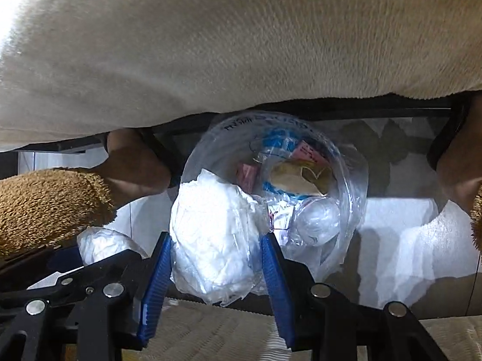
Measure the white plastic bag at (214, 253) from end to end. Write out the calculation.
Physical span ~ 5.5 cm
Opposite edges: (207, 302), (226, 182)
Span in the image = sqrt((226 - 207)**2 + (302 - 182)**2) = 121 px
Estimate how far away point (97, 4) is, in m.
0.07
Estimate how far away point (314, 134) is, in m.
0.31
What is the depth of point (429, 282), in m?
0.32
